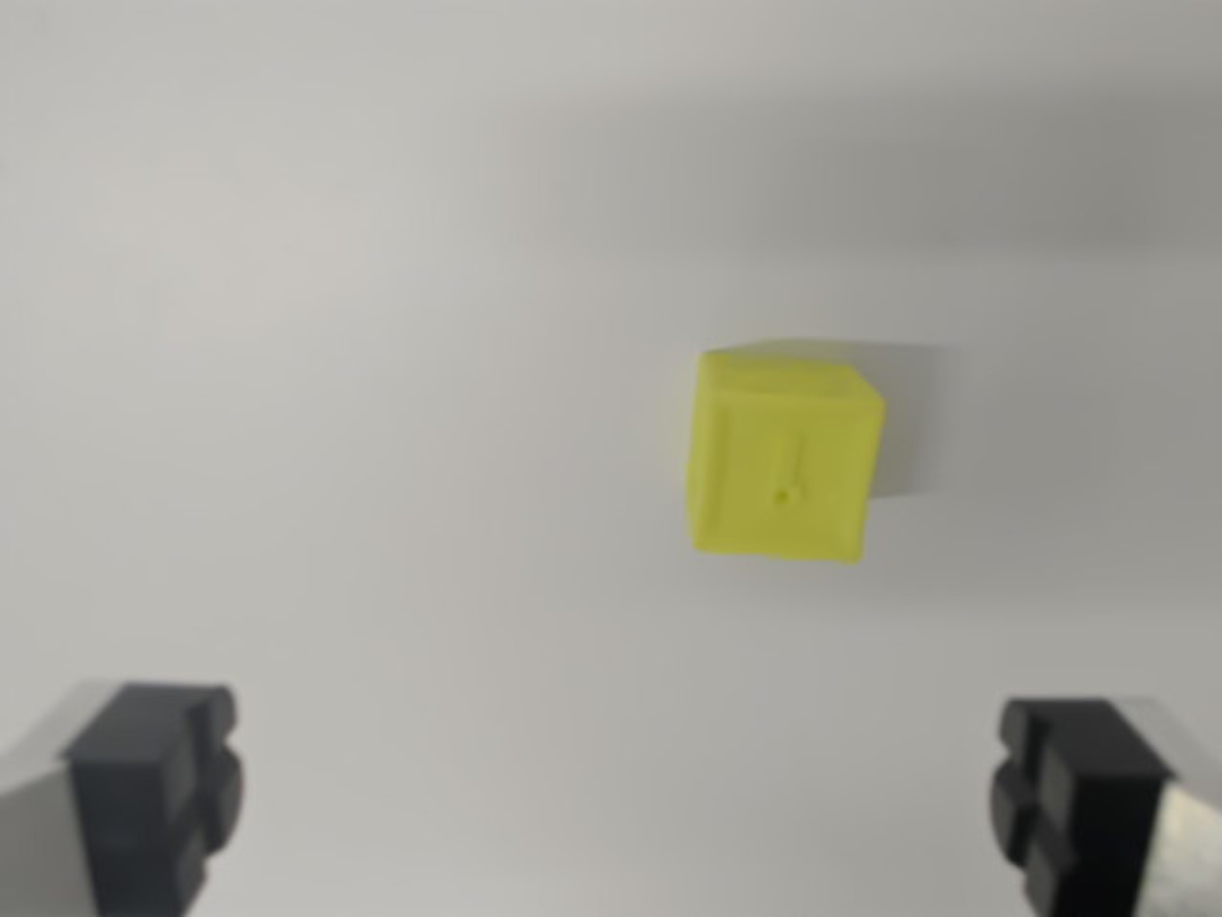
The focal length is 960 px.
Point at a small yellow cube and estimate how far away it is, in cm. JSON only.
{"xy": [787, 430], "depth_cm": 30.0}
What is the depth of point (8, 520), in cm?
36.7
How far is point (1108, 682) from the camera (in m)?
0.382
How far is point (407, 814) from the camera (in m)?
0.406
